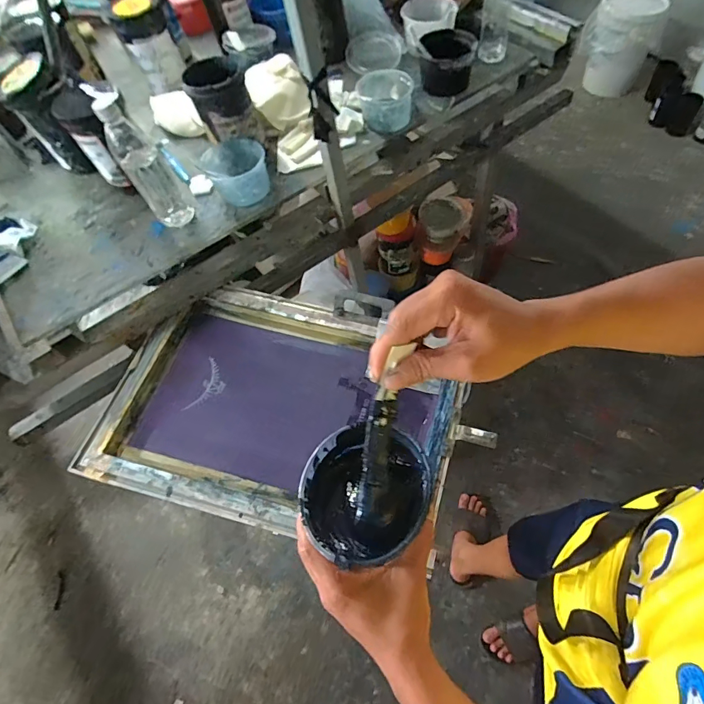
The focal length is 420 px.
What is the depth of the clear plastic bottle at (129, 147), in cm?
71.3
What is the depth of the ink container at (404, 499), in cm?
38.3
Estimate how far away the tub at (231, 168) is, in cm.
80.9
